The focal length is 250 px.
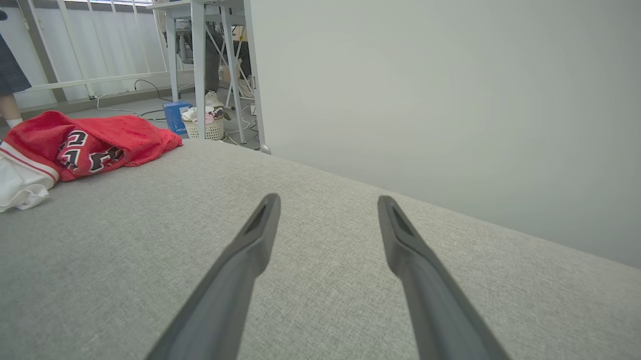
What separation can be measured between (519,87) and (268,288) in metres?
0.457

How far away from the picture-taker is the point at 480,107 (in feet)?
1.366

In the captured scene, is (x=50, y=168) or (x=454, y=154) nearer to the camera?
(x=50, y=168)

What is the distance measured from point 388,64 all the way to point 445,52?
0.345 feet

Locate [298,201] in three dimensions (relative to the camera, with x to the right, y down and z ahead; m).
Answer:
(-0.027, 0.028, 0.307)

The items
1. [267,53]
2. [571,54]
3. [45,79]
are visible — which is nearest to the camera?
[571,54]

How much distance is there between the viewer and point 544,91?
0.357m

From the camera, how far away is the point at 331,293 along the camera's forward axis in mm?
191

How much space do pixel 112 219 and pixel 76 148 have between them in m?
0.151

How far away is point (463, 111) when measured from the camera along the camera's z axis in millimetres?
434

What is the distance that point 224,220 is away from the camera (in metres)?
0.270

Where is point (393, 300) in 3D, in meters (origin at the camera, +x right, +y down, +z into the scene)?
(0.057, 0.093, 0.186)

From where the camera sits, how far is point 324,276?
0.205 meters

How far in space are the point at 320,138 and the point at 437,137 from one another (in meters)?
0.295

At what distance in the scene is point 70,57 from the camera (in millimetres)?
2054

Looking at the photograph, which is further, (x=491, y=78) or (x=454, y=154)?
(x=454, y=154)

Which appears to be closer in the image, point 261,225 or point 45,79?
point 261,225

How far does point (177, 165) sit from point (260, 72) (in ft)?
1.374

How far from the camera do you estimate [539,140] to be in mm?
384

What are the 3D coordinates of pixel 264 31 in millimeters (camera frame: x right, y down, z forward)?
(-143, -383, 635)

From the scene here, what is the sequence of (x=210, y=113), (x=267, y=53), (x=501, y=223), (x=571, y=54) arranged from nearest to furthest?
(x=571, y=54) → (x=501, y=223) → (x=267, y=53) → (x=210, y=113)

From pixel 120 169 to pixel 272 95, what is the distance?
43.2cm

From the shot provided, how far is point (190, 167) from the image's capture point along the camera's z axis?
0.392 metres
